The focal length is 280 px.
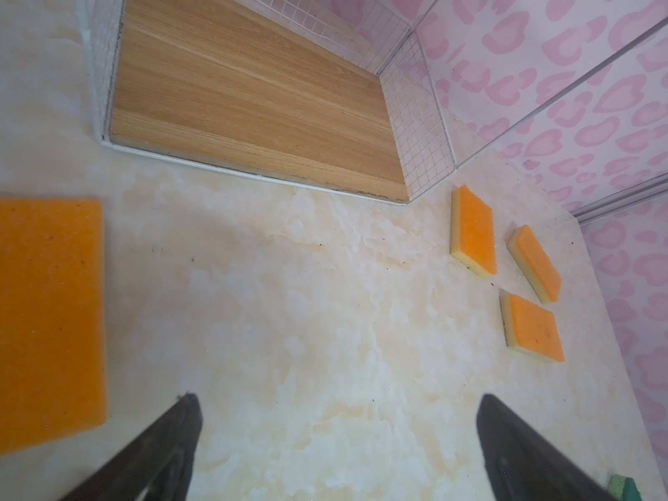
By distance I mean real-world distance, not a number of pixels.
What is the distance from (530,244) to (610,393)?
0.991 ft

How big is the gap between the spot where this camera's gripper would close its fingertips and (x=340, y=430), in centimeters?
14.7

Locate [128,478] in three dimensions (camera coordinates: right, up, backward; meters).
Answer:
(-0.047, -0.048, -0.064)

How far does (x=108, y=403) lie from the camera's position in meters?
0.154

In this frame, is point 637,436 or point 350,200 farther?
point 637,436

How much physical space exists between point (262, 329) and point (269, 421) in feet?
0.191

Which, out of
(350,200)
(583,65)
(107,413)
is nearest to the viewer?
(107,413)

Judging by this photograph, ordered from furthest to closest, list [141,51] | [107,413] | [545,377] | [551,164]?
1. [551,164]
2. [545,377]
3. [141,51]
4. [107,413]

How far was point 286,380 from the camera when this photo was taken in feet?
0.686

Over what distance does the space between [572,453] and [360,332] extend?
0.375m

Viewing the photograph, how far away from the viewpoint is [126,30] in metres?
0.218

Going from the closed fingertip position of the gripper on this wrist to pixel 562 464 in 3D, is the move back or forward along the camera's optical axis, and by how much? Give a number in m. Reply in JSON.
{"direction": "back", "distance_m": 0.031}

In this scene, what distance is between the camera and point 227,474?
0.172 metres

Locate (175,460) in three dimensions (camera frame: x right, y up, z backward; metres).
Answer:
(-0.046, -0.057, -0.081)

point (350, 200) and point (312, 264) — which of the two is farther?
point (350, 200)

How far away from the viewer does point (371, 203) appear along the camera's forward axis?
0.325m

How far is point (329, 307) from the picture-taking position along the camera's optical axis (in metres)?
0.249

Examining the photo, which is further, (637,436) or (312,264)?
(637,436)

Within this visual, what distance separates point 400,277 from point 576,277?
0.541 metres

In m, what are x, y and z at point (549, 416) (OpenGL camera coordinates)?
(0.294, -0.211, -0.379)

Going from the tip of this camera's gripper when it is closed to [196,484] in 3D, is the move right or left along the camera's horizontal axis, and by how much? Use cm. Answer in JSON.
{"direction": "left", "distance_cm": 7.9}

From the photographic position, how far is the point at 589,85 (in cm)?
51.0

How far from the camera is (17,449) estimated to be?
0.122 metres

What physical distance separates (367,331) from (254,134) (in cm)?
19.7

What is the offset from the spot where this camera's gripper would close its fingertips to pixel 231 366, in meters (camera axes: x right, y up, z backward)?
(-0.070, -0.024, -0.099)

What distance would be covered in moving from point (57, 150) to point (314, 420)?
0.800 ft

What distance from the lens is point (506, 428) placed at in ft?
0.254
